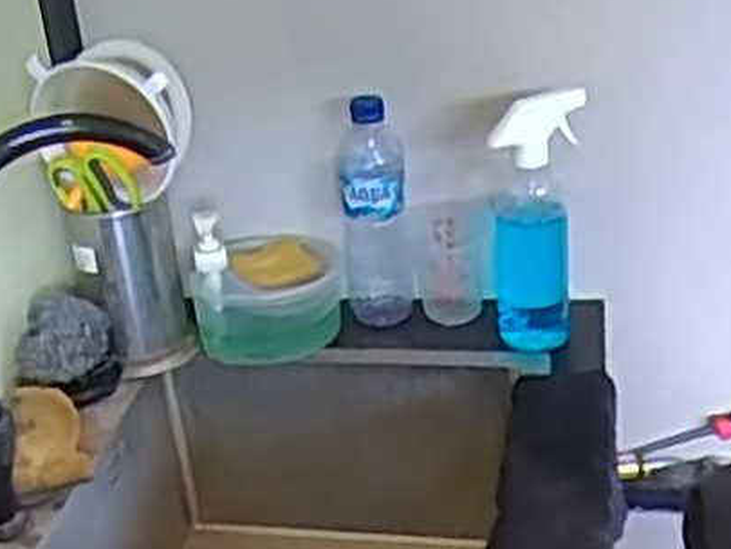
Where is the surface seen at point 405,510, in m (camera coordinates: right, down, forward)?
(0.040, 0.240, 1.241)

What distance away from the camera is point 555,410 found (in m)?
1.092

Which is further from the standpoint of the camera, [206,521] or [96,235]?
[206,521]

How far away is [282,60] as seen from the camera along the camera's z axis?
3.801ft

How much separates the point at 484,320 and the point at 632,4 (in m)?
0.344

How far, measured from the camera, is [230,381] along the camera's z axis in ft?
3.993

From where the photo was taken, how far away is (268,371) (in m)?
1.203

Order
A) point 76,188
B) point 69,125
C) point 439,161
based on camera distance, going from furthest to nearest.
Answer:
point 439,161, point 76,188, point 69,125

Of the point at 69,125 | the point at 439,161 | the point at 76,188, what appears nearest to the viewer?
the point at 69,125

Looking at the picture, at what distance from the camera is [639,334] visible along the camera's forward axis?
128.9 centimetres

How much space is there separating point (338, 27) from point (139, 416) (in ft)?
1.384

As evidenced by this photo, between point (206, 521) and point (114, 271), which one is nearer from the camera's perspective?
point (114, 271)

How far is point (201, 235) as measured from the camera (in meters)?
1.163

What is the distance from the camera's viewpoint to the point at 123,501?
1.137m

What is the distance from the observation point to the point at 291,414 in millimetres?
1212

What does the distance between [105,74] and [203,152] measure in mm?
144

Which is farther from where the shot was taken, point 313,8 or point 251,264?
point 251,264

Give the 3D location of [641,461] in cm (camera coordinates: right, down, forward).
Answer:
(29.4, 20.0, 132.6)

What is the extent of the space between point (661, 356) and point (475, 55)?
0.375 m

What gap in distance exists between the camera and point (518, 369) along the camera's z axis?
45.97 inches

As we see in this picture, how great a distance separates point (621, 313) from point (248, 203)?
40.1 centimetres

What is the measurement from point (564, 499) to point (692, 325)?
43.2 cm

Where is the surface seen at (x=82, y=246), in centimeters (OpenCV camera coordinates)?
(-27.0, -2.7, 113.8)
